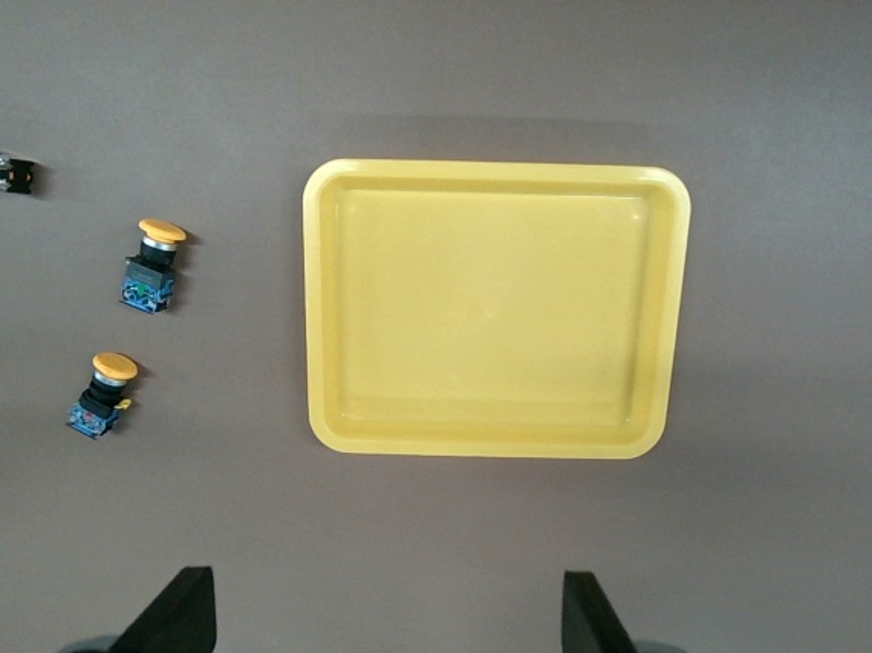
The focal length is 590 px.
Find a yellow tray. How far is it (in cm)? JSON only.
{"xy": [494, 329], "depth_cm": 55.9}
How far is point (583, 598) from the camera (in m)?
0.13
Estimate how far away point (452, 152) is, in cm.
52.2
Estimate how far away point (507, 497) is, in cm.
59.9
